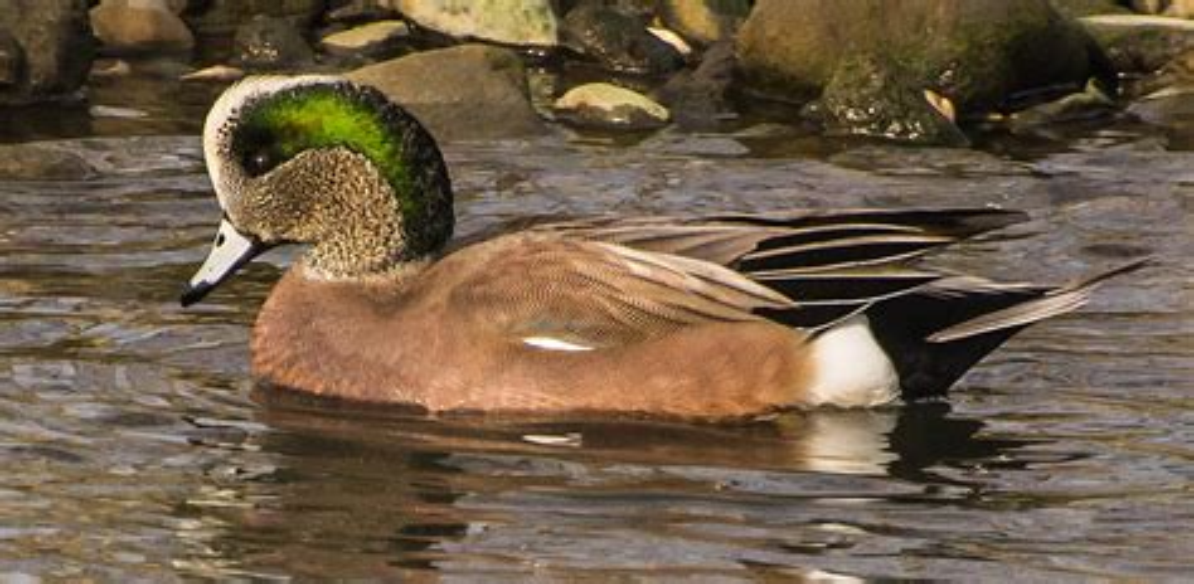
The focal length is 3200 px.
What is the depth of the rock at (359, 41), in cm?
1202.3
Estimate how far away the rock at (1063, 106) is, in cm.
1121.9
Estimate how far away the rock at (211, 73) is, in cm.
1158.6
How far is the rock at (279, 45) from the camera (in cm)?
1175.0
